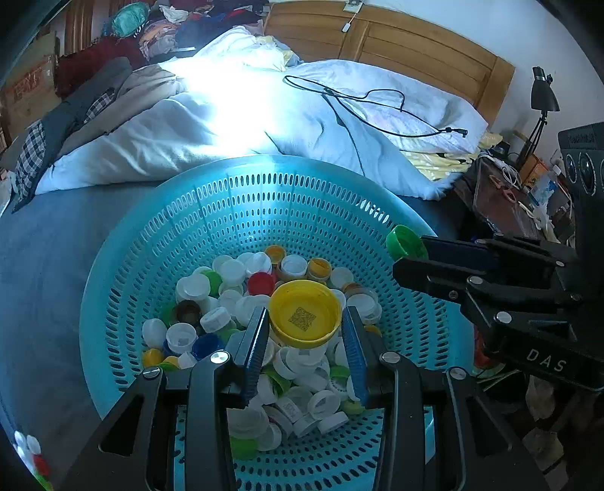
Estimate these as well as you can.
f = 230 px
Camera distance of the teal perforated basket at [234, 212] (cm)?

28.6 cm

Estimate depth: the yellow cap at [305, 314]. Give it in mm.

126 mm

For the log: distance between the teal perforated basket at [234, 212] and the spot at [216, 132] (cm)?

24.7 cm

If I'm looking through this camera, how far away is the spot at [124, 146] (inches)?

14.6 in

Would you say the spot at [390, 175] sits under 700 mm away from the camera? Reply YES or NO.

YES

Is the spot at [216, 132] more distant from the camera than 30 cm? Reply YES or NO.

YES

